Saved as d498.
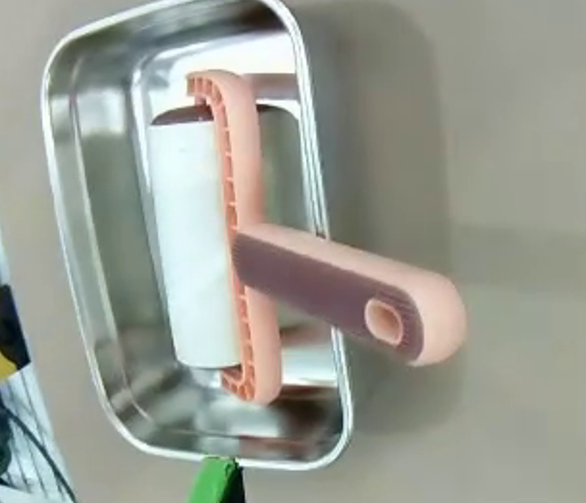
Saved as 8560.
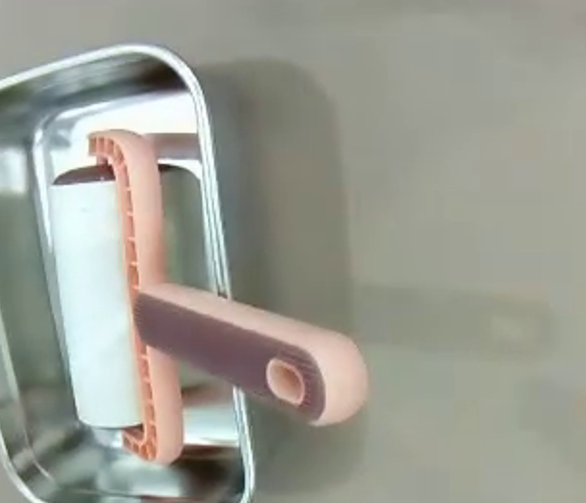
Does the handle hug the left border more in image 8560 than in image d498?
Yes
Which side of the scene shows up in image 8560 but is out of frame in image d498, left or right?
Right
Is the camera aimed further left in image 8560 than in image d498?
No
